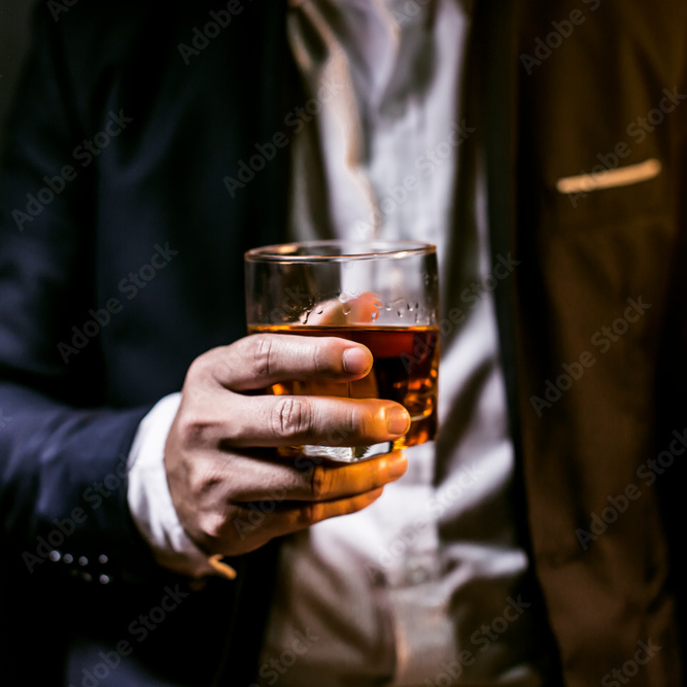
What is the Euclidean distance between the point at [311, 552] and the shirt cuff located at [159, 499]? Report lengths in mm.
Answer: 112mm
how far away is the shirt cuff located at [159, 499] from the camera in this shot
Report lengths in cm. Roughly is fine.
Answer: 46cm
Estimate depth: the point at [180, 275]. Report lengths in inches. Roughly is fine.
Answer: 20in
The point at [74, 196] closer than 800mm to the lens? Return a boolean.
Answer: true
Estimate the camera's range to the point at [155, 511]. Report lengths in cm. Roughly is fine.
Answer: 46cm
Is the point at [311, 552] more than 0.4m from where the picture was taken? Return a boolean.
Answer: true
